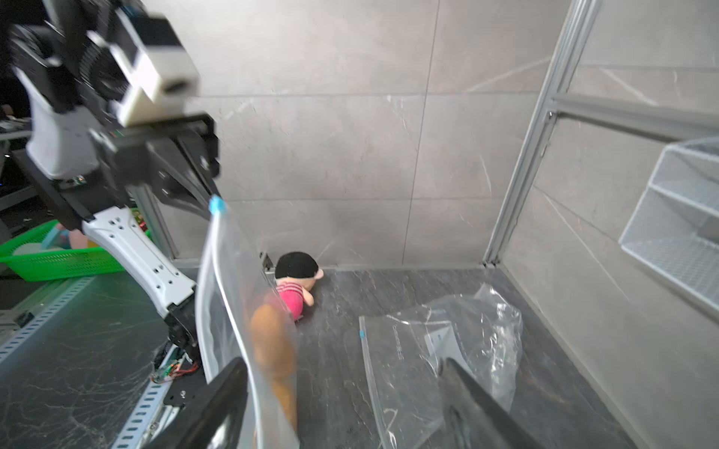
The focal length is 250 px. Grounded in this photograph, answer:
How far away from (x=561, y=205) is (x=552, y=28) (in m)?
0.35

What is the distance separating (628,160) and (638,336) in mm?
277

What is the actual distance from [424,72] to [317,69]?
24.1 centimetres

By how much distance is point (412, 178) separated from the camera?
0.69 m

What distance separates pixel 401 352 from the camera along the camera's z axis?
52.3cm

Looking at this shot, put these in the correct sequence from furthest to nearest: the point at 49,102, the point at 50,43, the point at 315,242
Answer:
the point at 315,242 > the point at 49,102 > the point at 50,43

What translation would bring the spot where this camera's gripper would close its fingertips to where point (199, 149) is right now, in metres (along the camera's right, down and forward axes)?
(-0.141, -0.117, 0.145)

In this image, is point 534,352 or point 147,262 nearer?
point 147,262

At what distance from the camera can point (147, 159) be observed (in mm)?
225

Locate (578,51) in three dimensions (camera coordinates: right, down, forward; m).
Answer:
(0.477, -0.333, 0.517)

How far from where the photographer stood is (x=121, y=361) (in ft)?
1.69

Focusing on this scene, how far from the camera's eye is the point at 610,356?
463 mm

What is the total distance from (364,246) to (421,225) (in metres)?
0.18

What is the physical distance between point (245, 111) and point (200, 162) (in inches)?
17.11

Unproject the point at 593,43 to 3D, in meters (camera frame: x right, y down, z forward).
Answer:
(0.487, -0.332, 0.495)

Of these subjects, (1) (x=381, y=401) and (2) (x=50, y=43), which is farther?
(1) (x=381, y=401)

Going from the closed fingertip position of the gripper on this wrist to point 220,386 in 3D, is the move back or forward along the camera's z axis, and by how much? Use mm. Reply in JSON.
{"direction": "back", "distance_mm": 18}

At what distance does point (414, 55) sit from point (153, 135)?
534 mm

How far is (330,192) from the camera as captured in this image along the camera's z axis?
70.6 cm

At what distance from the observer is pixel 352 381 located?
480mm

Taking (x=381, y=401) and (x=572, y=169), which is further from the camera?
(x=572, y=169)

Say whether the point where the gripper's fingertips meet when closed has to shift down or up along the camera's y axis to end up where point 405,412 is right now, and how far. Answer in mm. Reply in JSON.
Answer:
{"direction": "down", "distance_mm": 251}

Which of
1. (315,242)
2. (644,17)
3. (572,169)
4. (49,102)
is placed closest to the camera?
(49,102)

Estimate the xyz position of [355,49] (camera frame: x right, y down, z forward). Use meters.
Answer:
(0.020, -0.356, 0.546)

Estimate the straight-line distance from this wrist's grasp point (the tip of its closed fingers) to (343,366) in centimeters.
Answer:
46.1

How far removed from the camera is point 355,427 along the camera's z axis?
1.375ft

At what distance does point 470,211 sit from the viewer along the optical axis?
0.73 meters
